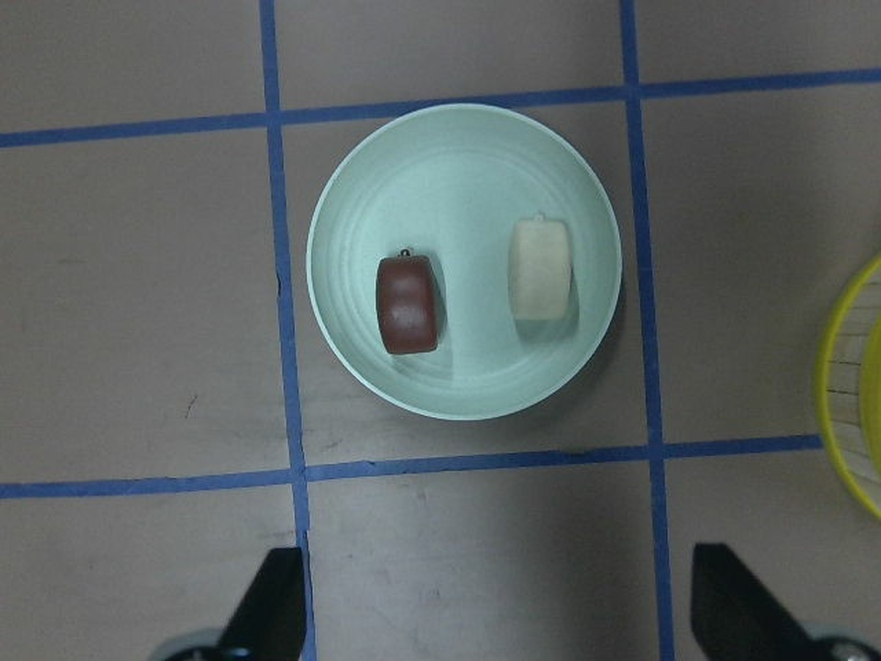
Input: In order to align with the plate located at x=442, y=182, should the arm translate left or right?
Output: left
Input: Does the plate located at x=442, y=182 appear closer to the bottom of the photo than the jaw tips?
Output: no
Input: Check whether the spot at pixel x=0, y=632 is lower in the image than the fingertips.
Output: yes
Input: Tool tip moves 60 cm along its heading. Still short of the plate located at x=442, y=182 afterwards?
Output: no
